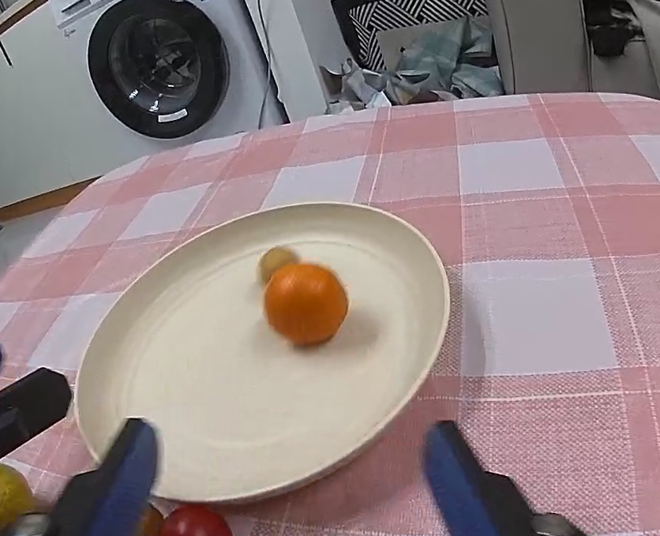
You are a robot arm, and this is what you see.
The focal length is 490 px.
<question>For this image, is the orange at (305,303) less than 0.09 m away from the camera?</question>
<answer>Nope.</answer>
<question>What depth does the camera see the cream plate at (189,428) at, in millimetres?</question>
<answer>~214 mm.</answer>
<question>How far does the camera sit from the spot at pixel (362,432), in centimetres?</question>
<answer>~18.9 cm.</answer>
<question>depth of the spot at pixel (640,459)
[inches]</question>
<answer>~5.7 in.</answer>
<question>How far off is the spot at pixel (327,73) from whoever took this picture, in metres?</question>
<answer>~1.382 m.</answer>
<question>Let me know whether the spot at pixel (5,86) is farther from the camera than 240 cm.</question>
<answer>Nope.</answer>
